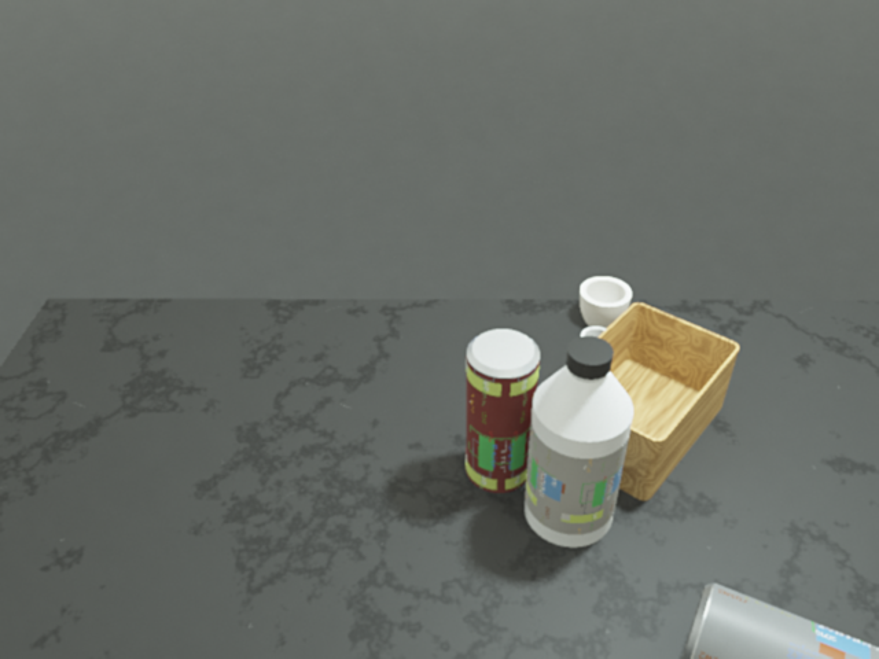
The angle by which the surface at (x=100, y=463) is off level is 0°.
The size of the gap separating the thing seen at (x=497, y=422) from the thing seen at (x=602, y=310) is 18.3 centimetres.
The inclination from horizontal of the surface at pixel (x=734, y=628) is 14°.
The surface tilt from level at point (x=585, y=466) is 90°.
